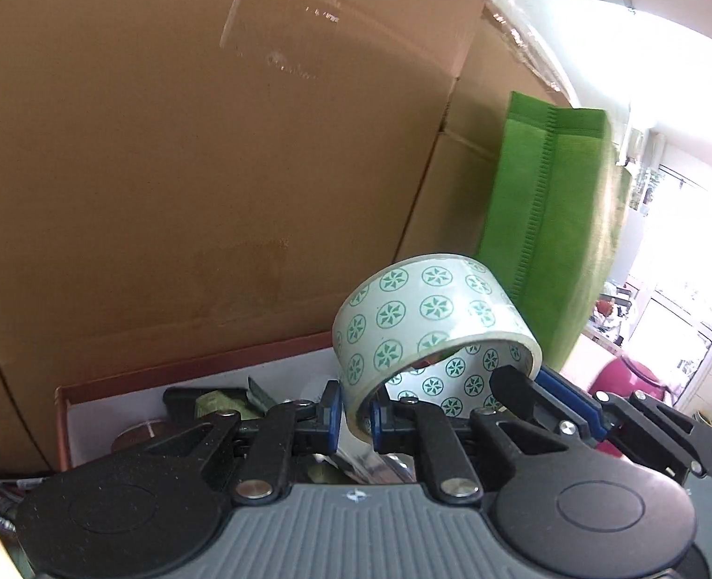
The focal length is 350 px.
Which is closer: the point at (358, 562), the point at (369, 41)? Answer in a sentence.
The point at (358, 562) is nearer the lens.
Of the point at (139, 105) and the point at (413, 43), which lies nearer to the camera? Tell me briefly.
the point at (139, 105)
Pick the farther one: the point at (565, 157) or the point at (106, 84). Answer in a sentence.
My answer is the point at (565, 157).
